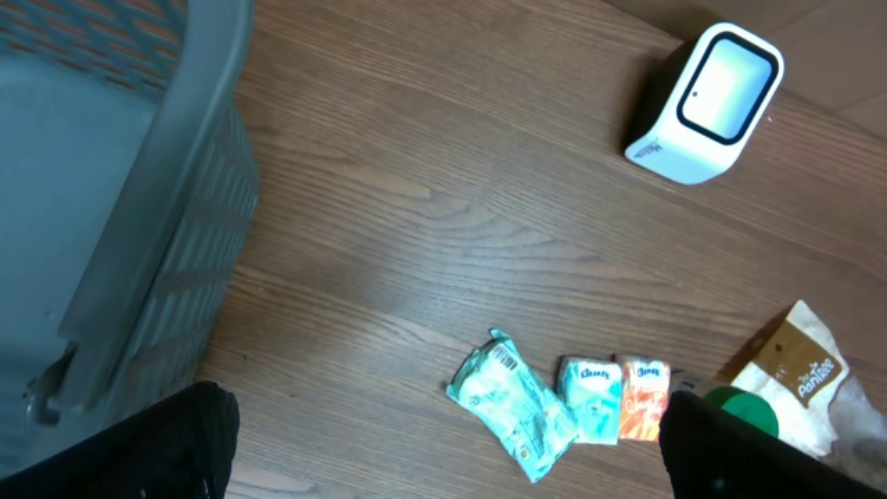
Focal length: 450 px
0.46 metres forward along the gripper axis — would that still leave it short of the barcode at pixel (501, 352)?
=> no
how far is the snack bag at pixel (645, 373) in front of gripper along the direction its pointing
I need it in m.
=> about 0.264 metres
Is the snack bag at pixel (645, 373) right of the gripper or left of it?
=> right
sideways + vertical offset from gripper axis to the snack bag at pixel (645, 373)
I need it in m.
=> 0.192 metres to the right, 0.222 metres down
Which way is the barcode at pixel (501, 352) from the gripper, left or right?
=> right
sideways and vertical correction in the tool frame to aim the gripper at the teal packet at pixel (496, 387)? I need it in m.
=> 0.047 metres to the right, 0.217 metres down
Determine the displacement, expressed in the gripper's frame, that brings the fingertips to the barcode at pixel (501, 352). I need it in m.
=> 0.051 metres to the right, 0.191 metres down, 0.257 metres forward
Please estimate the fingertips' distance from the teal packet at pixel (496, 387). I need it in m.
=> about 0.327 metres
